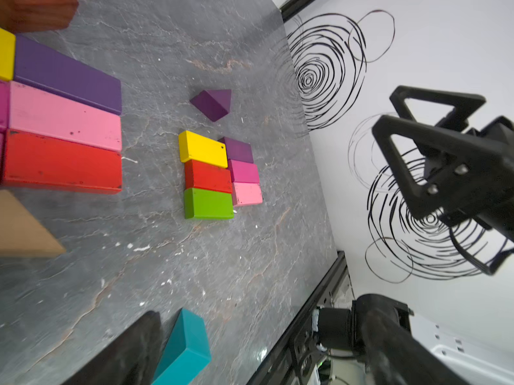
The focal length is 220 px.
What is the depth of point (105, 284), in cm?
16.0
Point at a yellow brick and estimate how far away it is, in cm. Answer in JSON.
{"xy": [199, 148], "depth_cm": 24.6}
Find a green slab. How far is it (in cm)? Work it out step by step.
Location: (206, 204)
Edge pixels: (208, 218), (209, 190)
Apparent size = sqrt((209 - 208)**2 + (218 - 190)**2) = 28 px
True size ~ 3.0 cm
Distance from the camera = focal length * true size / apparent size = 220 * 3.0 / 28 = 23.6 cm
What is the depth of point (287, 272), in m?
0.377
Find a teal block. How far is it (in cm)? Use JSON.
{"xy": [186, 356], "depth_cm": 17.3}
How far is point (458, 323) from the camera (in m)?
0.546
